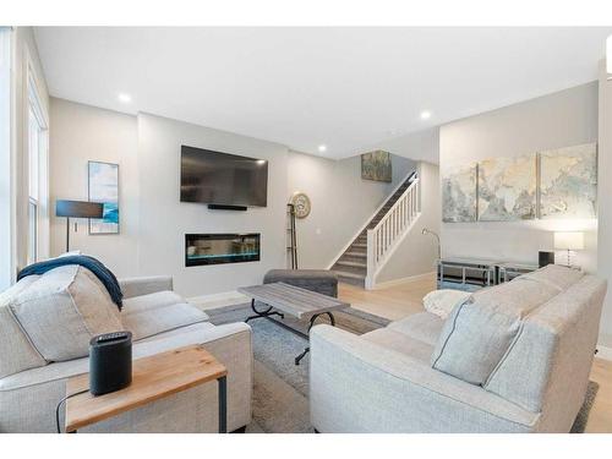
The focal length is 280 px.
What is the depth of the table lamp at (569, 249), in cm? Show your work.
Edge pixels: (569, 231), (569, 266)
Physical span ≈ 34.5 cm
Apparent span = 266 - 231 = 35 px
Distance from the camera = focal length * physical span / apparent span = 280 * 34.5 / 35 = 276.0 cm
